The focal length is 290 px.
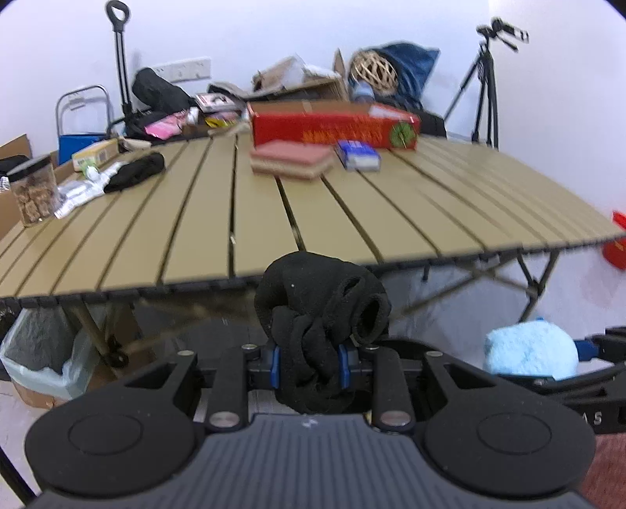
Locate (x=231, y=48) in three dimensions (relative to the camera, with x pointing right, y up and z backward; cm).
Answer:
(-32.3, 86.2, -91.8)

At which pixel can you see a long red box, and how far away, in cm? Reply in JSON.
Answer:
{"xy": [333, 127], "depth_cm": 48.7}

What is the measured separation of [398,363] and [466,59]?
1.679 m

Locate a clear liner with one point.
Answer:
(42, 352)

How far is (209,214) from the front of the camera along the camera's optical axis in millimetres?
296

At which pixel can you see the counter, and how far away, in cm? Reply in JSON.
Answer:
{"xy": [313, 204], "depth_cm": 31.8}

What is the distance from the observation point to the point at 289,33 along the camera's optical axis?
0.925 metres

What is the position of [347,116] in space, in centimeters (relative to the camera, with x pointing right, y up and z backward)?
(6.5, 26.2, -47.9)

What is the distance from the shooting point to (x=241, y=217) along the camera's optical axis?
289 mm

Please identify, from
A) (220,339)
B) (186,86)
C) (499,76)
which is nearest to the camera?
(220,339)

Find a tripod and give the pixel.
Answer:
(485, 86)

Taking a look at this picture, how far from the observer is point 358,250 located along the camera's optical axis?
0.245 metres

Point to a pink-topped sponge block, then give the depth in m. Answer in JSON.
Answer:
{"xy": [291, 160], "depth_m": 0.361}

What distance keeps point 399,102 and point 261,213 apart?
0.651 meters

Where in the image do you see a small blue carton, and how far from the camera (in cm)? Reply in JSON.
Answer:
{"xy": [358, 155], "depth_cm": 40.6}

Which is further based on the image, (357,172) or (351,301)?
(357,172)

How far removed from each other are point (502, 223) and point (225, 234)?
32.2cm

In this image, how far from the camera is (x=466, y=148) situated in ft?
2.153

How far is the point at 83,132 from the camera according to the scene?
3.001ft

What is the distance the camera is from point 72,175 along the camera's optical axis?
0.481 m

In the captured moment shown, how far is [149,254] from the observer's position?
0.770 feet

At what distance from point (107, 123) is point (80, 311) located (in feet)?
3.486

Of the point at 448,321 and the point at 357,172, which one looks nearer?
the point at 357,172
